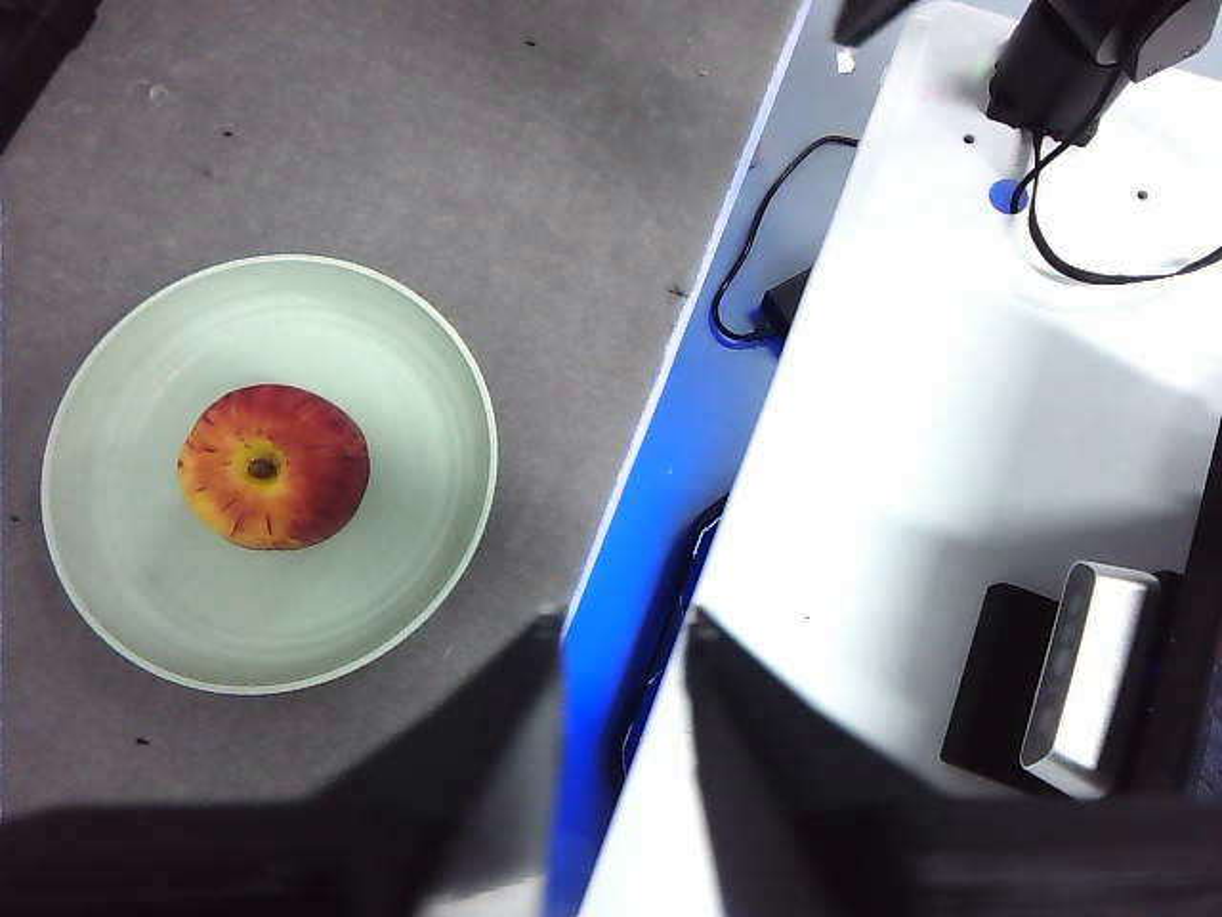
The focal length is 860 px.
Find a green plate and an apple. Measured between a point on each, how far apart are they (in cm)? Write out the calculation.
Green plate: at (218, 616), depth ≈ 38.9 cm
Apple: at (273, 463), depth ≈ 37.6 cm
Gap across the image ≈ 7.4 cm
Depth gap = 38.9 - 37.6 = 1.3 cm
Distance = √(gap across the image² + depth gap²) = √(7.4² + 1.3²) = 7.5 cm
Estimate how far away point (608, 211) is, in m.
0.450
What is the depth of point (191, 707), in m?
0.385
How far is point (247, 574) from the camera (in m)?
0.394
